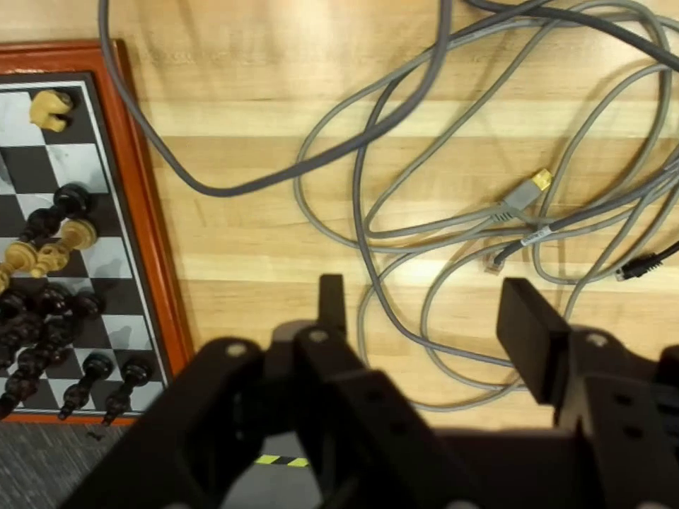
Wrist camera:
Q: Please tell me the depth of the red-framed chessboard at (153, 211) as seen from the camera.
[1] 113.3 cm
[2] 68.6 cm
[3] 41.5 cm
[4] 25.1 cm
A: 3
Q: The point at (447, 186): more than 60 cm from the lens or not?
[1] Yes
[2] No
A: 2
Q: How far away from the viewer does the point at (32, 23) sit?
[1] 36.4 cm
[2] 251.3 cm
[3] 132.0 cm
[4] 69.4 cm
A: 1
Q: Tell me: the gold-tipped grey plug at (525, 192) or the point at (522, 293), which is nearer the camera?
[1] the point at (522, 293)
[2] the gold-tipped grey plug at (525, 192)
A: 1
